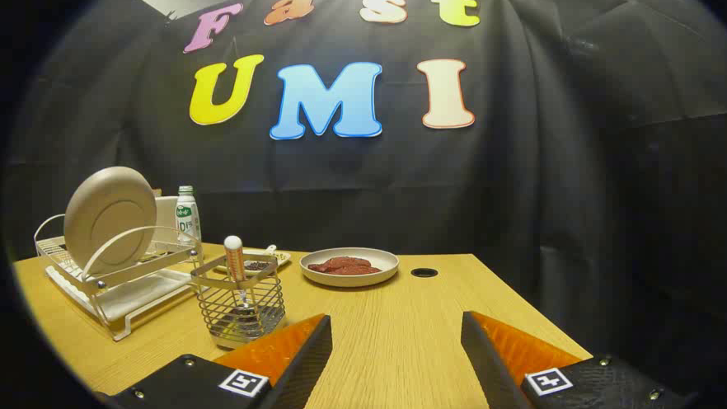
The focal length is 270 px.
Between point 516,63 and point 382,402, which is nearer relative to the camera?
point 382,402

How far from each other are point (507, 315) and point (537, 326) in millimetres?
47

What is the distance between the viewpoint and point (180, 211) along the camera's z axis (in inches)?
20.78

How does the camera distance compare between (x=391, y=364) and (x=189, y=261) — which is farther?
(x=189, y=261)

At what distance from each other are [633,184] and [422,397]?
0.731 meters

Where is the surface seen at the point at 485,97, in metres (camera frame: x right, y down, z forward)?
(0.378, -0.399, 0.738)

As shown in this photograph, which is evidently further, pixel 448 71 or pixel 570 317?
pixel 448 71

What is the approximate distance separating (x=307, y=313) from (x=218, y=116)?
813 mm

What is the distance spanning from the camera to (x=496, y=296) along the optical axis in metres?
0.350

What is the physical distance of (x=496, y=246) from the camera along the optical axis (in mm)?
735

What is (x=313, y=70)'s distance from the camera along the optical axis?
0.782 meters

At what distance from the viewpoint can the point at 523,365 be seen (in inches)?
2.87

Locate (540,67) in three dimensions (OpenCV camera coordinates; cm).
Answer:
(57.4, -55.0, 65.6)

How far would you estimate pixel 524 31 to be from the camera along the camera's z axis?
2.264 ft

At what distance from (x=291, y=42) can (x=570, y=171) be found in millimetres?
1040

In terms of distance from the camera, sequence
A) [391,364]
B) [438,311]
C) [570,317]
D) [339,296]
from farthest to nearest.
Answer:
1. [570,317]
2. [339,296]
3. [438,311]
4. [391,364]

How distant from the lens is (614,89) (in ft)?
1.431

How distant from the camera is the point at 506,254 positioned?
2.351ft

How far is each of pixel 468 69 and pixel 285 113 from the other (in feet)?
2.038

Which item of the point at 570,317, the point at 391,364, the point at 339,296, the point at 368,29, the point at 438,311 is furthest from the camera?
the point at 368,29

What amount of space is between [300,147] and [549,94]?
0.807 metres

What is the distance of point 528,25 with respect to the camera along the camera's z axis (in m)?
0.672

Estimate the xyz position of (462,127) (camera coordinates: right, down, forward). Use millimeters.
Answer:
(296, -274, 756)
